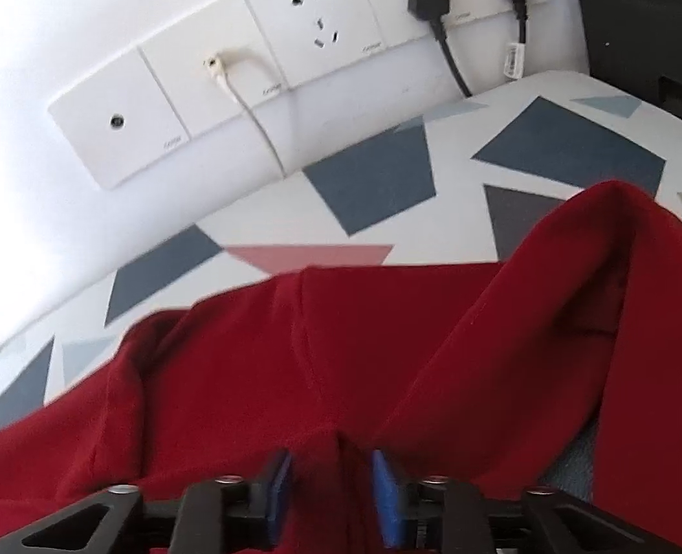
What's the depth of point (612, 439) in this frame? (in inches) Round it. 5
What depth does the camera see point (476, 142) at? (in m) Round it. 0.33
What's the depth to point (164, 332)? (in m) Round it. 0.26
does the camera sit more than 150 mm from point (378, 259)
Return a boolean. true
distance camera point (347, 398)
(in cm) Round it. 16
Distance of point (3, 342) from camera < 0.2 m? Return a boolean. false
